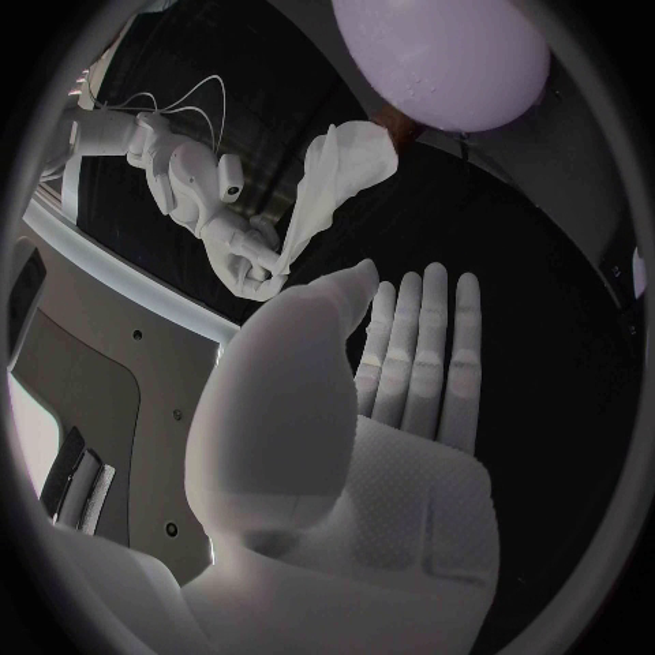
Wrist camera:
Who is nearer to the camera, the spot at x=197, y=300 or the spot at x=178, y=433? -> the spot at x=178, y=433
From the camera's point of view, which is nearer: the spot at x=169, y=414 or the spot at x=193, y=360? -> the spot at x=169, y=414
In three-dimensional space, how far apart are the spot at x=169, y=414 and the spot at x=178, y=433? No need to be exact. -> 118 millimeters
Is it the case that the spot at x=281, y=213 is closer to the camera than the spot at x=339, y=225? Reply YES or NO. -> NO
